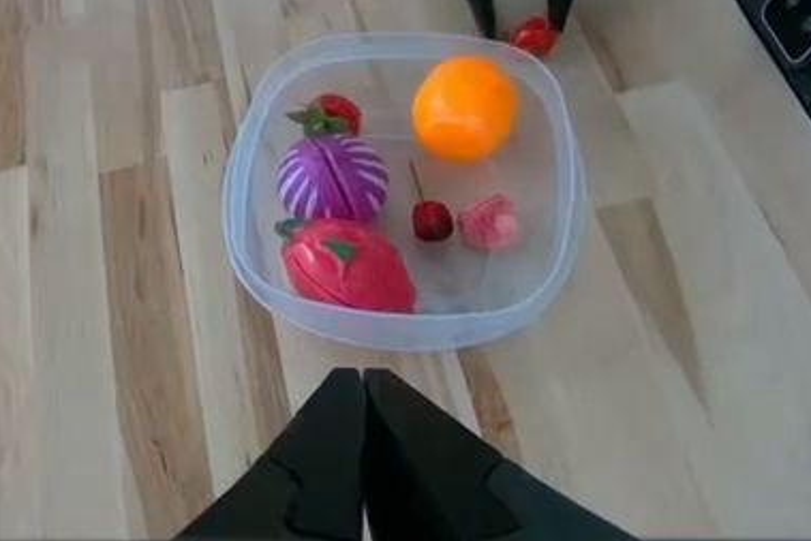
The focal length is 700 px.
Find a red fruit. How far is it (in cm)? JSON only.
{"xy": [343, 266], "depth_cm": 33.2}
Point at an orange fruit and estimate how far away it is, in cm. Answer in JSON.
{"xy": [467, 93], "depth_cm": 35.8}
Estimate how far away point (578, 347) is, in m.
0.343
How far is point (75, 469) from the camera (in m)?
0.346
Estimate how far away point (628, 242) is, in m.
0.362
